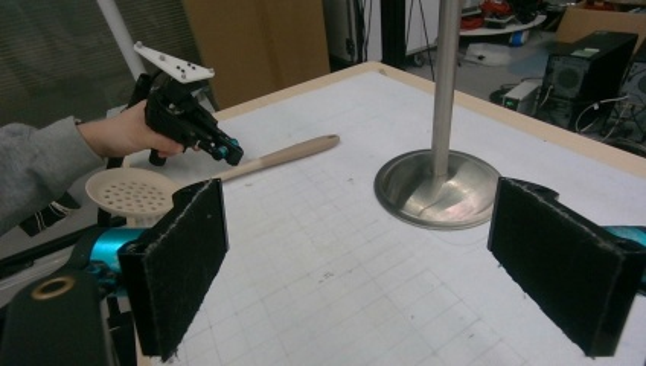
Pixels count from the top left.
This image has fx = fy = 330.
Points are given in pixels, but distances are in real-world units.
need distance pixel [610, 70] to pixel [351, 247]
Looks like 172.8 cm.
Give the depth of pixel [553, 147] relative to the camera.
Roughly 41.3 cm.
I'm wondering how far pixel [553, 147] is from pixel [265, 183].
That's roughly 36.9 cm.
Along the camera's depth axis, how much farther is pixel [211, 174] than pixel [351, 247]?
It's 14.5 cm deeper.
